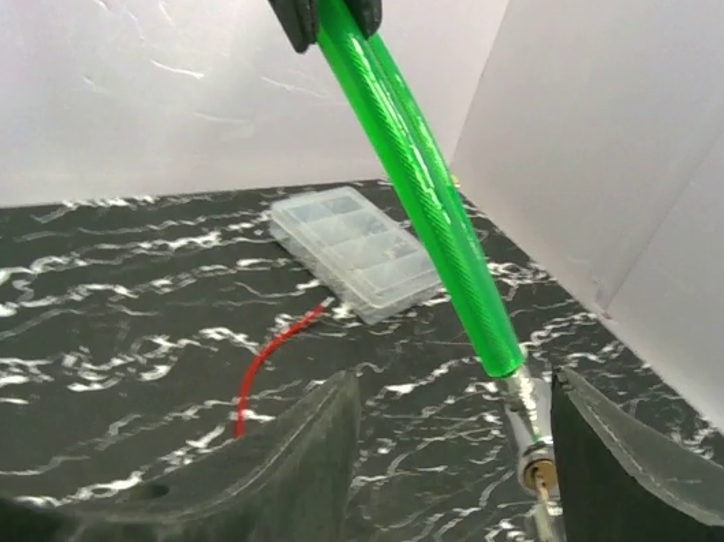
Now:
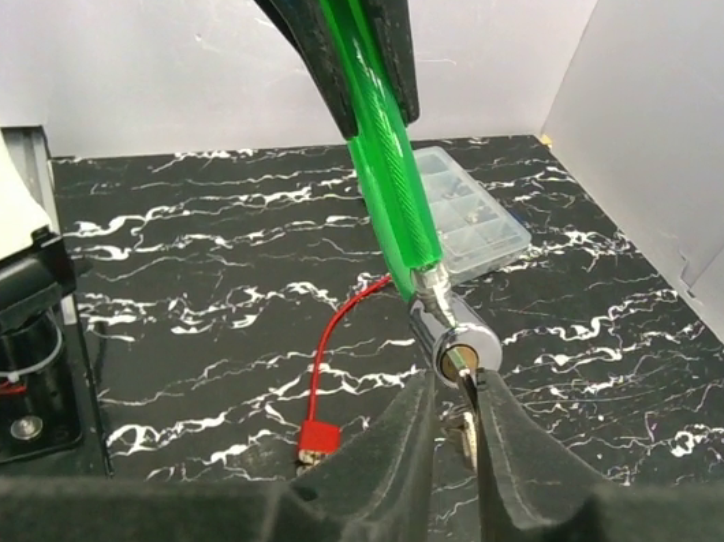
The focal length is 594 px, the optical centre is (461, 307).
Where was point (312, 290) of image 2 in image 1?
[229, 335]
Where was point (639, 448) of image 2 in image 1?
hidden
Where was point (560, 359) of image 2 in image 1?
[492, 387]
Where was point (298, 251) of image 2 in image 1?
[210, 297]
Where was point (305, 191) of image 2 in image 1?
[213, 236]
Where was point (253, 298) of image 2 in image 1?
[164, 348]
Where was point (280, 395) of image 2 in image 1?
[202, 447]
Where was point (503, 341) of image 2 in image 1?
[433, 374]
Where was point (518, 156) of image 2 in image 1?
hidden
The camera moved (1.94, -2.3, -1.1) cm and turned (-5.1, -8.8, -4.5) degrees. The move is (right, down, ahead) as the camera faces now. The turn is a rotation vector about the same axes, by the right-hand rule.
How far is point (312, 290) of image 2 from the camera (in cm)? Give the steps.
In image 1: (229, 335)
Lens distortion: small
With the camera's turn undone = (229, 335) rotated by (5.1, 8.8, 4.5) degrees = (329, 268)
Parallax in y = 268 - 290 = -22 px
Pixels from centre = 268 - 307 = -39 px
Depth = (focal length * move down - pixels from centre * move ahead) / parallax = (594 * (-2.3) - (-39) * (-1.1)) / (-22) = (-1366.2 - 42.9) / (-22) = -1409.1 / (-22) = 64.0 cm
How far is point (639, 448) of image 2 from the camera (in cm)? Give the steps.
In image 1: hidden, so can't triangulate
Estimated depth ~ 62.2 cm
